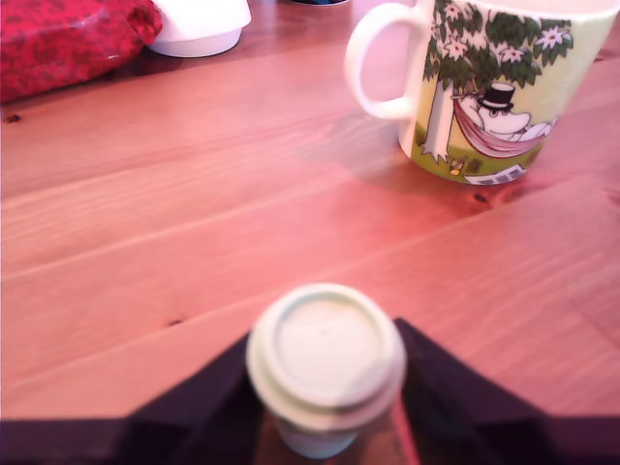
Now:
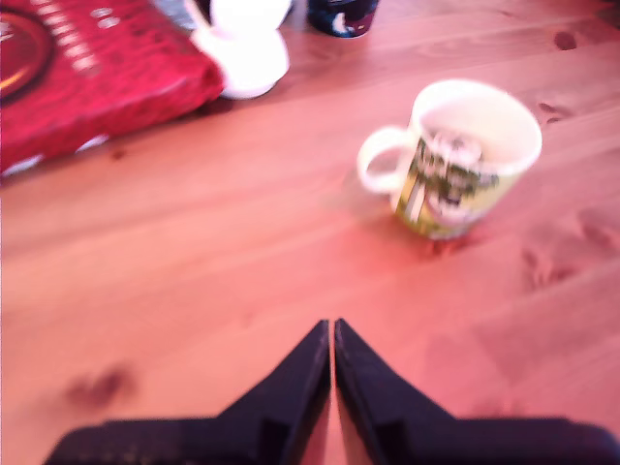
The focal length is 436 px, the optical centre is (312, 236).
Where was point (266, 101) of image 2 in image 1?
[226, 58]
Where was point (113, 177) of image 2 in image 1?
[1, 141]
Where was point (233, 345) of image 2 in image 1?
[152, 354]
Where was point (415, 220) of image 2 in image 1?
[442, 155]
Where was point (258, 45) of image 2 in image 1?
out of view
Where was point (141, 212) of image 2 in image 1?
[31, 178]
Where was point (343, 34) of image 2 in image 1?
[321, 1]
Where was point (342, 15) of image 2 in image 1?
out of view
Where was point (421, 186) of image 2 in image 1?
[447, 89]
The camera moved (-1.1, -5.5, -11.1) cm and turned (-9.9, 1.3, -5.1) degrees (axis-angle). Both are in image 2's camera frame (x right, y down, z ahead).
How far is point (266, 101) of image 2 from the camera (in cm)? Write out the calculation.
In image 1: (226, 58)
Lens distortion: small
Without the rotation = (226, 58) rotated by (9.9, -1.3, 5.1) degrees = (228, -47)
Disparity in y = -47 − 101 = -148 px
Pixels from centre = -47 − 236 = -283 px
Depth = (focal length × move down − pixels from centre × move ahead) ÷ disparity = (436 × (-5.5) − (-283) × (-11.1)) ÷ (-148) = (-2398 − 3141.3) ÷ (-148) = -5539.3 ÷ (-148) = 37.4 cm
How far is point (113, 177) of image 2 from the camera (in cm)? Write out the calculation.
In image 1: (1, 141)
Lens distortion: small
Without the rotation = (1, 141) rotated by (9.9, -1.3, 5.1) degrees = (-20, 25)
Disparity in y = 25 − 177 = -152 px
Pixels from centre = 25 − 236 = -211 px
Depth = (focal length × move down − pixels from centre × move ahead) ÷ disparity = (436 × (-5.5) − (-211) × (-11.1)) ÷ (-152) = (-2398 − 2342.1) ÷ (-152) = -4740.1 ÷ (-152) = 31.2 cm
